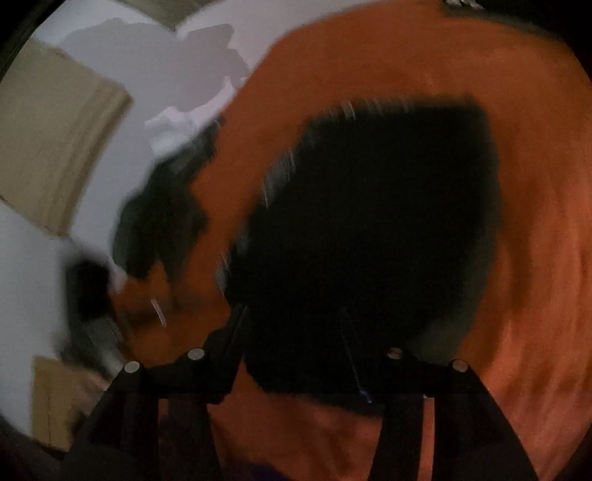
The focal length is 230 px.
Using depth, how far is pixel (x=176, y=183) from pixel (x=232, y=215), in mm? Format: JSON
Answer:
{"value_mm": 317}
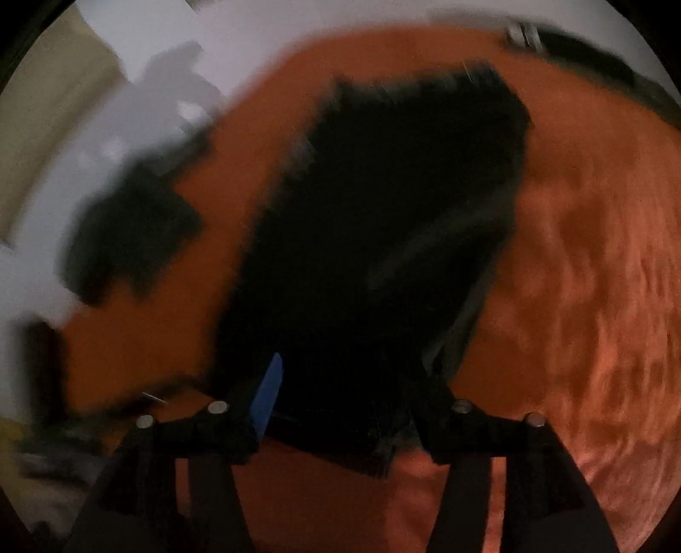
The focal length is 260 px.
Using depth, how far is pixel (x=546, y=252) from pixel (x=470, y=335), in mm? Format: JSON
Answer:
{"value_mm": 103}
